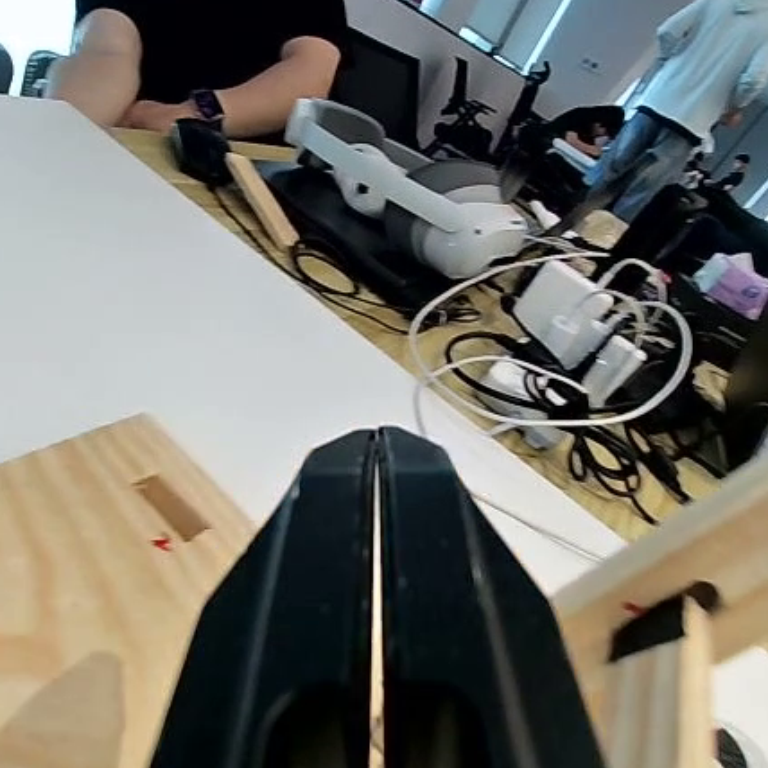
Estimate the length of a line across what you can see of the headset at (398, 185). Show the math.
Physical size ≈ 29.5 cm
Opposite edges: (285, 129), (521, 247)
Apparent size = √((521 − 285)² + (247 − 129)²) = 264 px
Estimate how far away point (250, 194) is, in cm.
54.2
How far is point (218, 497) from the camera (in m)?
0.230
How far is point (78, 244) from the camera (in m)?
0.370
